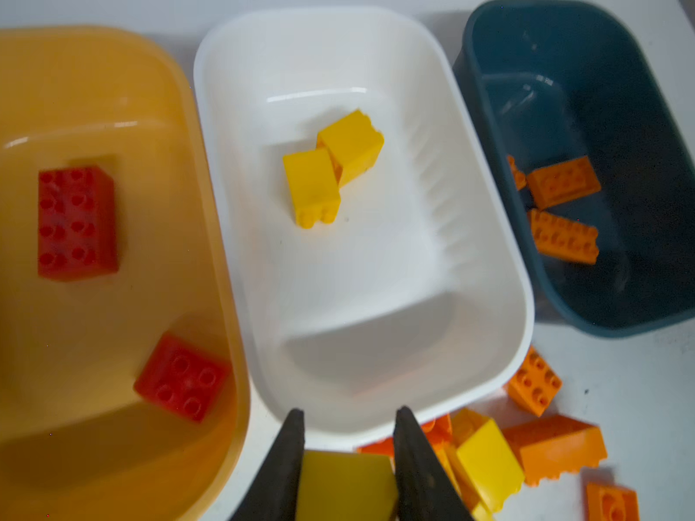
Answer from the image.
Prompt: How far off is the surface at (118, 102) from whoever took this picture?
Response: about 19.6 centimeters

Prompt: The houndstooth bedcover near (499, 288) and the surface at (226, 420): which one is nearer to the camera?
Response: houndstooth bedcover not visible

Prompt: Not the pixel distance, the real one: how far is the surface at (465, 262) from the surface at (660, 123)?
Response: about 19.2 centimeters

